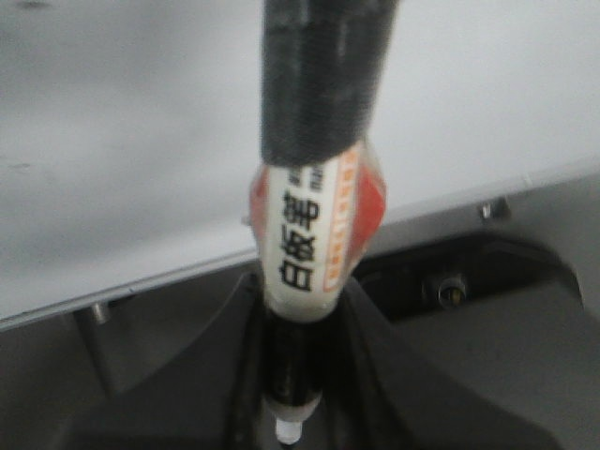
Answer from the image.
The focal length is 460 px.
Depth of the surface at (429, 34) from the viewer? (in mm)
approximately 178 millimeters
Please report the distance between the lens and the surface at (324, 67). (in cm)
approximately 7.2 centimeters
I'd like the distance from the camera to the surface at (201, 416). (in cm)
approximately 5.7 centimeters
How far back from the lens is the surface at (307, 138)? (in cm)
approximately 7.8 centimeters
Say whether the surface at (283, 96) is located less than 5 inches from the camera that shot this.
yes
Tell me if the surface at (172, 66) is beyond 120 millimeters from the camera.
yes
